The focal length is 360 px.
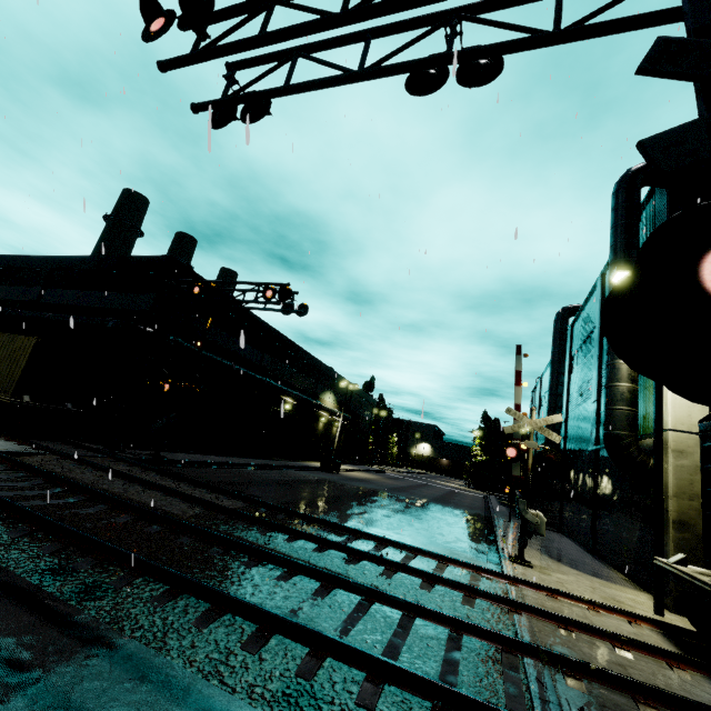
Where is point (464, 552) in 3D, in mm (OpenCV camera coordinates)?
(3905, 7038, 12688)

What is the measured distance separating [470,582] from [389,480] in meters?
33.5

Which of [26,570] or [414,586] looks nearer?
[26,570]

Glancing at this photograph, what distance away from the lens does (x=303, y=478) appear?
24734 mm

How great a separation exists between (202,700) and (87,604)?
7.36 feet

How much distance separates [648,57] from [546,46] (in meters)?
3.56

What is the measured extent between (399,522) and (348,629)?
37.0 feet

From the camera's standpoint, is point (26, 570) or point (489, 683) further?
point (26, 570)

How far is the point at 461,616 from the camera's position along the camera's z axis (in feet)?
22.2

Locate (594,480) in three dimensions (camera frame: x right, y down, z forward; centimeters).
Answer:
(1183, 617, 1756)

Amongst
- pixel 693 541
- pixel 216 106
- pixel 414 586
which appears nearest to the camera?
pixel 216 106

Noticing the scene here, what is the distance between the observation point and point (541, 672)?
498 cm

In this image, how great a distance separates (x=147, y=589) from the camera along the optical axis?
202 inches

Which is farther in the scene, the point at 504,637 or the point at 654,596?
the point at 654,596

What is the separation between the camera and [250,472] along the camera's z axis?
21594 mm

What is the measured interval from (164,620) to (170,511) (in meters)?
5.79

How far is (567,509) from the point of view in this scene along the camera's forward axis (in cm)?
2308

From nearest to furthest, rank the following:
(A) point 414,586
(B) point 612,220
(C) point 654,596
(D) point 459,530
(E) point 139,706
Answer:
(E) point 139,706
(A) point 414,586
(C) point 654,596
(B) point 612,220
(D) point 459,530

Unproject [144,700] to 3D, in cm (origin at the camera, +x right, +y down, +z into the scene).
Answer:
(-204, 334, 344)

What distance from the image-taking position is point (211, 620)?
4.67 metres

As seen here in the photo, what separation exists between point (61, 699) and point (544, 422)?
43.3ft

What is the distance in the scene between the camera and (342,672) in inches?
164

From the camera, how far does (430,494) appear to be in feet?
110
